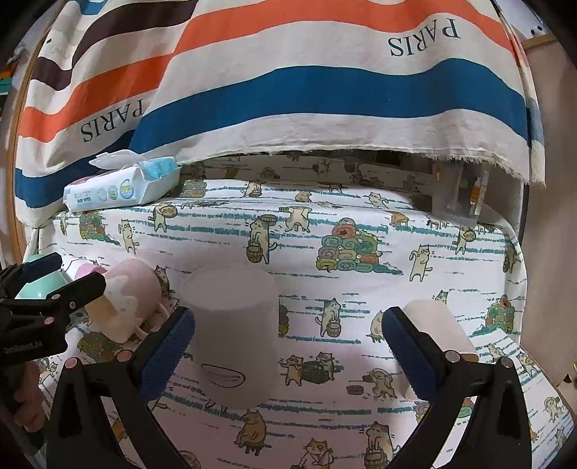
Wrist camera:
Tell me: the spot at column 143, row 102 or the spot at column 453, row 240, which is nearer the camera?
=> spot at column 453, row 240
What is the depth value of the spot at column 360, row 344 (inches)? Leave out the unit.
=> 9.3
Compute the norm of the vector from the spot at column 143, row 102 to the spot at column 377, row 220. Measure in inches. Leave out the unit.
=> 16.3
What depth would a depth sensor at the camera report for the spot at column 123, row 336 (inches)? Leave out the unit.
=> 7.4
